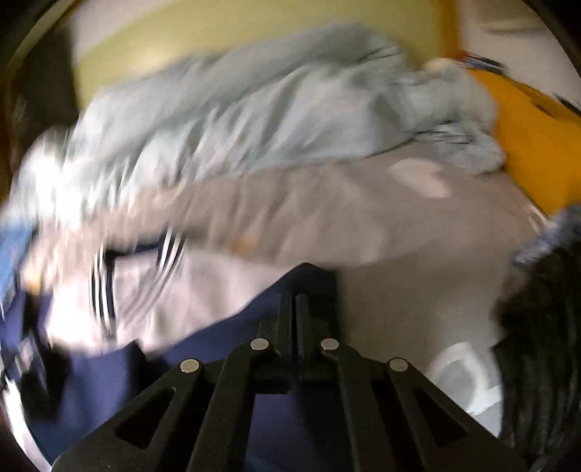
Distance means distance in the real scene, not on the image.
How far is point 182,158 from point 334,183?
26.9cm

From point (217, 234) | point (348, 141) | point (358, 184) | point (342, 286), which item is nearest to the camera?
point (342, 286)

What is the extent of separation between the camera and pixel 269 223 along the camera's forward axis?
0.922ft

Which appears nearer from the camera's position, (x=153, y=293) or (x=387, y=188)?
(x=153, y=293)

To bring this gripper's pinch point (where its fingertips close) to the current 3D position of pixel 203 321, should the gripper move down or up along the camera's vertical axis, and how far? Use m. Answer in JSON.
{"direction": "down", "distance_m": 0.036}

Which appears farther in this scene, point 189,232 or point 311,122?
point 311,122

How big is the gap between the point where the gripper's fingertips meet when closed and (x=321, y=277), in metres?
0.07

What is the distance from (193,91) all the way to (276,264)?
0.36m

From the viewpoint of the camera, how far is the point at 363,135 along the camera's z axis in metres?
0.35

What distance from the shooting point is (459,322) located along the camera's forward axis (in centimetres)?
14.3

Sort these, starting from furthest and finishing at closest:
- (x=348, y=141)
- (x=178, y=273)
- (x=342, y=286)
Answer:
(x=348, y=141)
(x=178, y=273)
(x=342, y=286)

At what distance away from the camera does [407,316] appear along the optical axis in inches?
6.39

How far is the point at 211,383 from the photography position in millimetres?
61

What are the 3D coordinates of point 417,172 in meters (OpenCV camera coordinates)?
(0.220, -0.121, 0.326)

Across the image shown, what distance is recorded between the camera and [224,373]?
60mm

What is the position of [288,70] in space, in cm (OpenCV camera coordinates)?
(-0.3, -34.6, 35.1)

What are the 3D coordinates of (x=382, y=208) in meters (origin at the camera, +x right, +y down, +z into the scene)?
(0.121, -0.045, 0.270)

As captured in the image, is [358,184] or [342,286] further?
[358,184]

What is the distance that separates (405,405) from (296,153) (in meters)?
0.39

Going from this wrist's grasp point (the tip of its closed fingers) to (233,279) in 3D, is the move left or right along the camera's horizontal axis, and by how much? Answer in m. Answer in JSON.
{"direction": "left", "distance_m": 0.057}

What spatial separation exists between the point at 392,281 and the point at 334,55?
515 mm

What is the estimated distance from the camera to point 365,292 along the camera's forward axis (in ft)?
0.62

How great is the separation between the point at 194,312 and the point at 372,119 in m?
0.41

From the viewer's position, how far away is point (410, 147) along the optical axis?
15.88 inches

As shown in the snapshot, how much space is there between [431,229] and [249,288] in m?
0.22

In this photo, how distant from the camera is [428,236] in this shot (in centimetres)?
22.3

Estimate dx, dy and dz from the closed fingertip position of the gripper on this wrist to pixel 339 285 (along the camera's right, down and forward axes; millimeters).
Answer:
(44, 3, 69)
